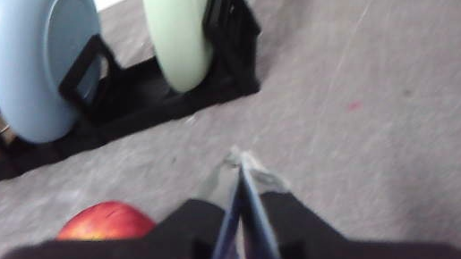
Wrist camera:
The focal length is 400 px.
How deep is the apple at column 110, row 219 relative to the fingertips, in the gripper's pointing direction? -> 2.9in.
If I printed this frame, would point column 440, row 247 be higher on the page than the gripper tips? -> No.
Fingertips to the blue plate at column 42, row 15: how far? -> 11.6in.
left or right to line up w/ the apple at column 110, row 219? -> Left.
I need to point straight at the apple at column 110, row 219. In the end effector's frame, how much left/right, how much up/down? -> 3.0in left, then 3.4in down.
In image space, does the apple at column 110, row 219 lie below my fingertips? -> Yes.
